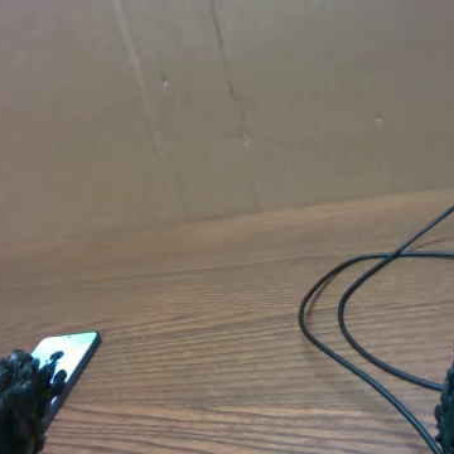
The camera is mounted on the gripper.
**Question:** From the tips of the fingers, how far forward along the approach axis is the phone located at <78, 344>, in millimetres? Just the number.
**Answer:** 266

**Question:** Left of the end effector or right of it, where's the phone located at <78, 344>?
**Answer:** left

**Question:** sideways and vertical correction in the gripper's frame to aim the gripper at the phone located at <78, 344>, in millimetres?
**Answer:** left 182 and down 222

